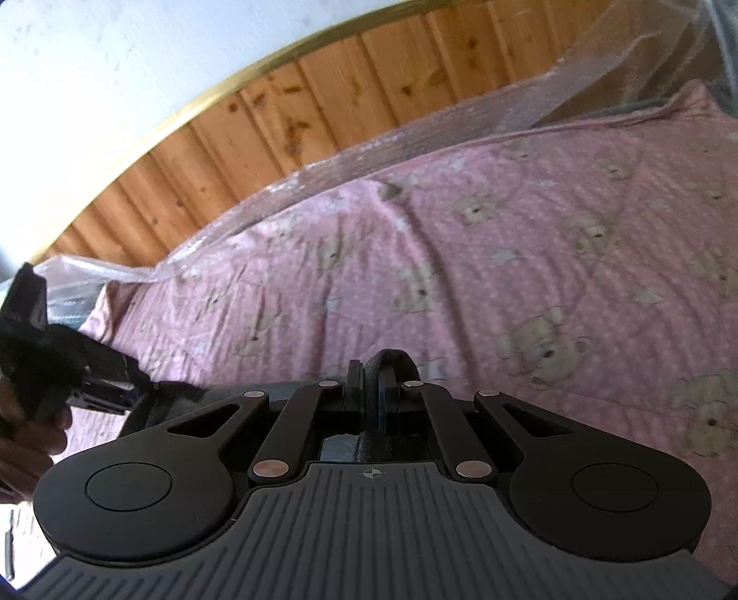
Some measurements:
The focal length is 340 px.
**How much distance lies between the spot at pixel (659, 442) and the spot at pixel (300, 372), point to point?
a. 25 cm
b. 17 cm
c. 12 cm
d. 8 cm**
a

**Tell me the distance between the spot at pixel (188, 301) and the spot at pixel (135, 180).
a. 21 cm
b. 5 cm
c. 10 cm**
a

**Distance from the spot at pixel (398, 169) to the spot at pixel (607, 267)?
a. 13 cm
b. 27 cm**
b

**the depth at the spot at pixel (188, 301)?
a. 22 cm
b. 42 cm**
b

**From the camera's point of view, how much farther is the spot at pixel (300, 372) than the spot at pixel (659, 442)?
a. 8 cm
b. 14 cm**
b

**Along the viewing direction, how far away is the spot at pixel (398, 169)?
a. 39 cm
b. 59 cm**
a

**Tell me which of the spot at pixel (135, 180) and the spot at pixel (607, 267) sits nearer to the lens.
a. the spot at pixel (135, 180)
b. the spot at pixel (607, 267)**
b

